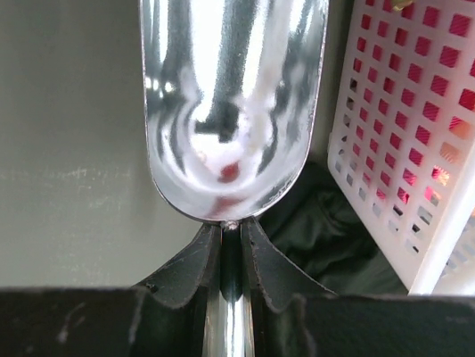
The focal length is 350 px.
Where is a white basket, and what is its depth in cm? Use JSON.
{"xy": [427, 66], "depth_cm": 13.1}
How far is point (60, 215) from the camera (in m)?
0.159
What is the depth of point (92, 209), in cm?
16.7
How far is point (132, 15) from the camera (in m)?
0.133
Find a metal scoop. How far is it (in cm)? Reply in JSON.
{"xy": [233, 26], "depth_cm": 10.3}
